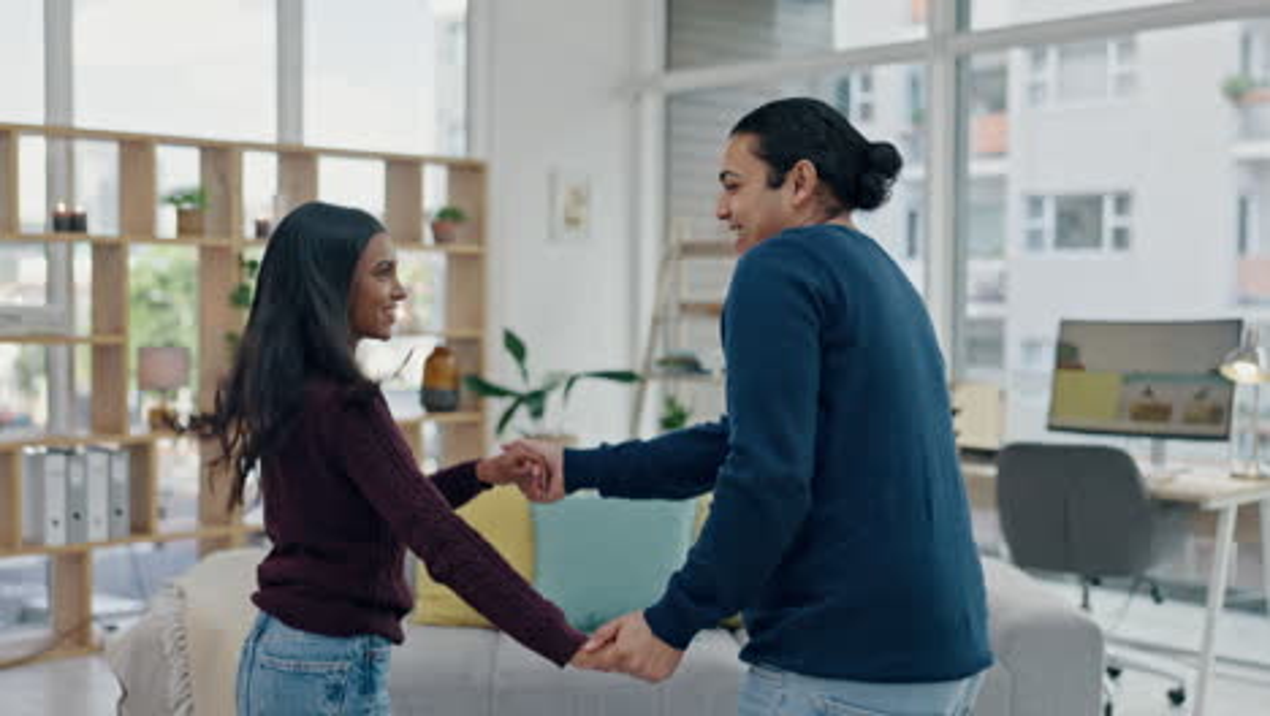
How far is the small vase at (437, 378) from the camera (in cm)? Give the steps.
Edges: (440, 345), (440, 413)
Real span: about 29.5 cm
Span in pixels = 413 - 345 = 68 px
Focal length: about 1490 px
Depth = focal length * real span / span in pixels = 1490 * 29.5 / 68 = 646.4 cm
